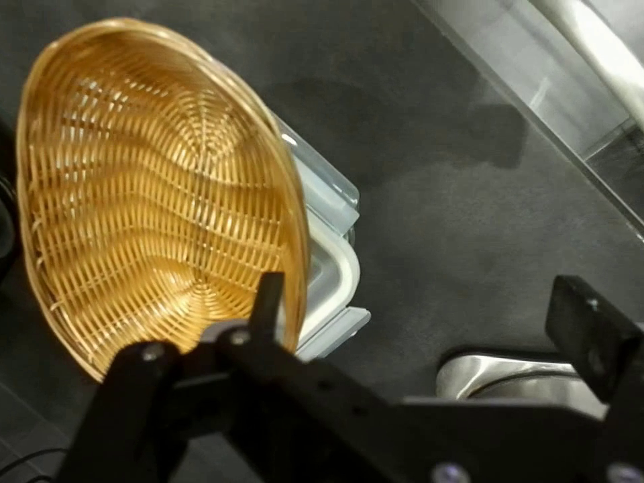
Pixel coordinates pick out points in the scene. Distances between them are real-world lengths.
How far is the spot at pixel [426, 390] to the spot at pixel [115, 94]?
31.0 centimetres.

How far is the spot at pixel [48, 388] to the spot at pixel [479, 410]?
61.1 centimetres.

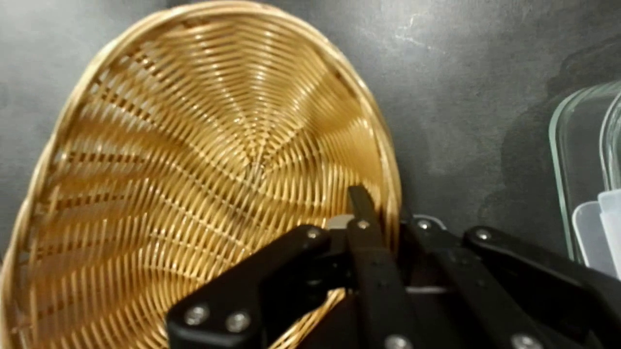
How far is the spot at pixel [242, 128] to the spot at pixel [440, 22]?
11.9 centimetres.

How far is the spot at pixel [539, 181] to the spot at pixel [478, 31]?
8.9 centimetres.

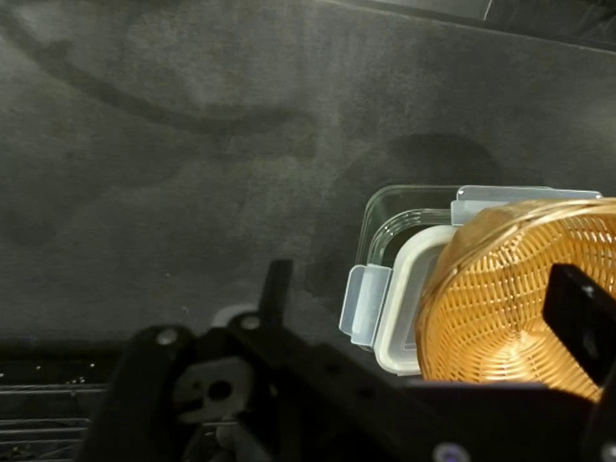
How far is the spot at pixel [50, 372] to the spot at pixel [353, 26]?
32.1 centimetres.

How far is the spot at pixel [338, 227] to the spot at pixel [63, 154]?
18.4 centimetres.

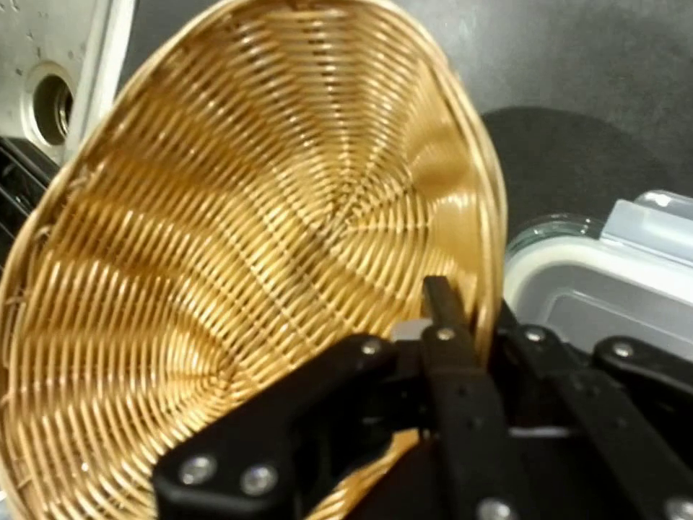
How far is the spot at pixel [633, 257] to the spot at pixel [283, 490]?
15.7 centimetres.

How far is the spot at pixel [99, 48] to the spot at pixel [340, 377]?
38.8 centimetres.

